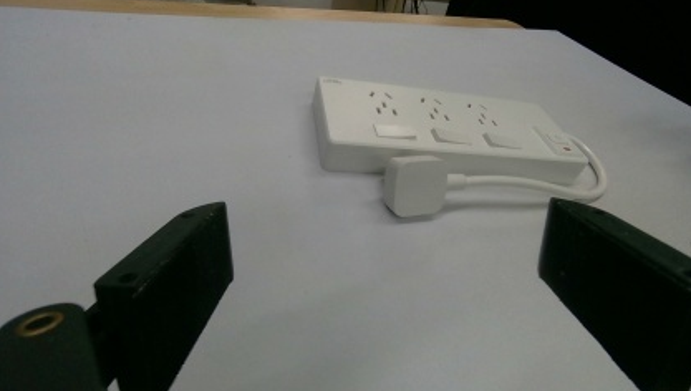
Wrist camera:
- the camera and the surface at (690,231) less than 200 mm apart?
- no
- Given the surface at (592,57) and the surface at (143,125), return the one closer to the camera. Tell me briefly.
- The surface at (143,125) is the nearer one.
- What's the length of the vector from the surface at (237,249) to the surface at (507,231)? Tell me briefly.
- Roughly 173 mm.
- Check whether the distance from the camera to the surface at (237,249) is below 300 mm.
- yes
